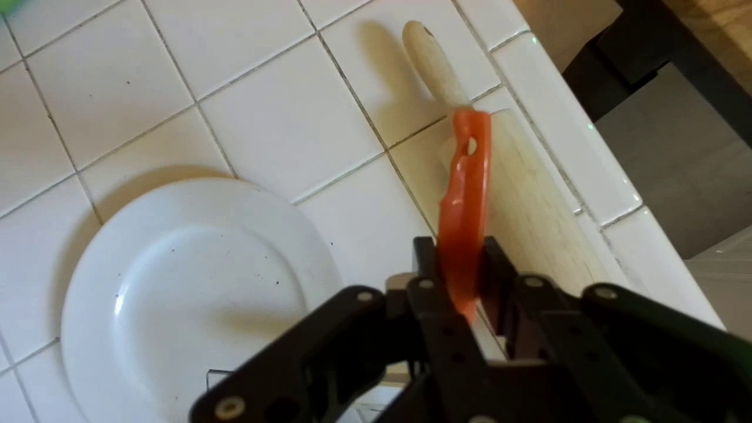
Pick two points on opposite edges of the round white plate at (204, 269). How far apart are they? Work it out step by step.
Actual size: about 20.4 cm
Edge pixels: (72, 385), (285, 201)
Size in pixels = sqrt((285 - 72)^2 + (385 - 201)^2) = 281 px
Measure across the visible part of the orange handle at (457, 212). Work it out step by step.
Actual size: about 1.7 cm
Edge pixels: (439, 211), (485, 216)
Size in pixels = sqrt((485 - 439)^2 + (216 - 211)^2) = 46 px
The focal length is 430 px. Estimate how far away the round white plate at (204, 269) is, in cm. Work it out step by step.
Depth = focal length * actual size / size in pixels = 430 * 20.4 / 281 = 31.2 cm
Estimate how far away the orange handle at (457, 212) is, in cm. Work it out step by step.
Depth = focal length * actual size / size in pixels = 430 * 1.7 / 46 = 15.9 cm
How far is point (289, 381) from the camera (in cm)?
8.9
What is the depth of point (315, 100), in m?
0.339
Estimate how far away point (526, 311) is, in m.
0.114
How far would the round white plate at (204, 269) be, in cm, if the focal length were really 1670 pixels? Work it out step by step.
Depth = focal length * actual size / size in pixels = 1670 * 20.4 / 281 = 121.2 cm
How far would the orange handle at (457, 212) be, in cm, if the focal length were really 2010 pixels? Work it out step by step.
Depth = focal length * actual size / size in pixels = 2010 * 1.7 / 46 = 74.3 cm
